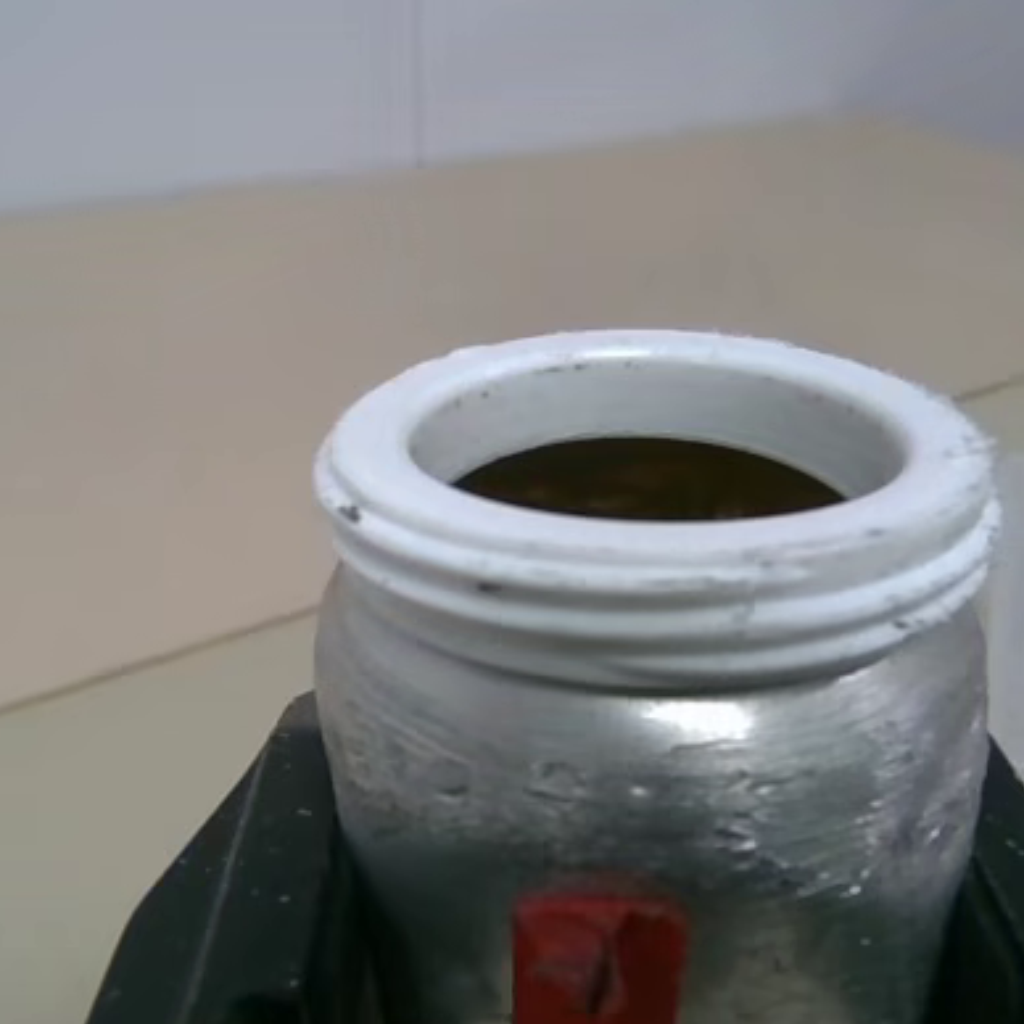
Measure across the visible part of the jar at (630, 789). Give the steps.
True size ≈ 4.0 cm
Endpoints: (333, 789), (980, 789)
Apparent size = 980 - 333 = 647 px
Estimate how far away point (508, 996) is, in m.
0.063
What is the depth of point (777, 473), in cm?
7.2
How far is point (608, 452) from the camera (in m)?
0.075
